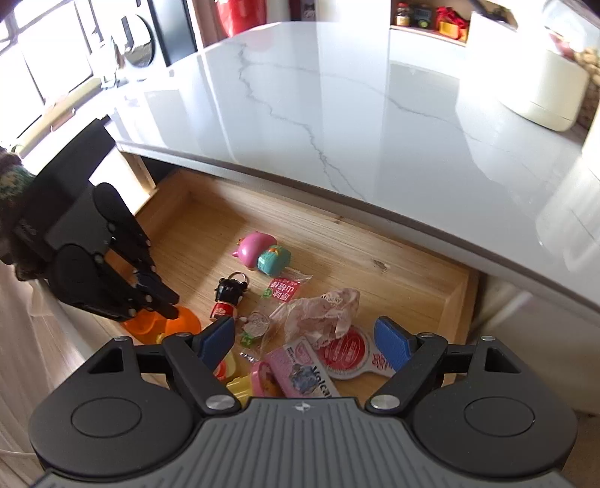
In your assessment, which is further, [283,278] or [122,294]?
[283,278]

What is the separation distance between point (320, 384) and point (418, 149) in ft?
0.72

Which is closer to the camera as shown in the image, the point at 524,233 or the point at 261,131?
the point at 524,233

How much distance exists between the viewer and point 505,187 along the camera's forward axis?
151mm

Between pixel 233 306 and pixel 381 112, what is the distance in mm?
254

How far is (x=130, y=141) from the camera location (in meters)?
0.23

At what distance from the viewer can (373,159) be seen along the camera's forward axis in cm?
16.9

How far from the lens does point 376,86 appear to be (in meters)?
0.23

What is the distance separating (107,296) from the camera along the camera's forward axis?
18.8 centimetres

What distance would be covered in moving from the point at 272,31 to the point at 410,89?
37.0 cm

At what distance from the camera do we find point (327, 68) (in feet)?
0.85

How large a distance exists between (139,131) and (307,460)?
12.35 inches

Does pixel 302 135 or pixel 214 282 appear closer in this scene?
pixel 302 135

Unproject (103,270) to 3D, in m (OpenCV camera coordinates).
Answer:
(-0.167, 0.010, 0.184)

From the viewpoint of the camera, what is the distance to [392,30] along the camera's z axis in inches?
14.77

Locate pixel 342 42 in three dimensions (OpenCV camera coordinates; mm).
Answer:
(58, -333, 325)

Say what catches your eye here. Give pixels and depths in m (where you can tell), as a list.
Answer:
- red-and-white card [345,353]: 0.265 m
- glossy white marble desk [337,112]: 0.204 m
- cream container [525,89]

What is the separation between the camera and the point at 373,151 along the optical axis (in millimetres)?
174
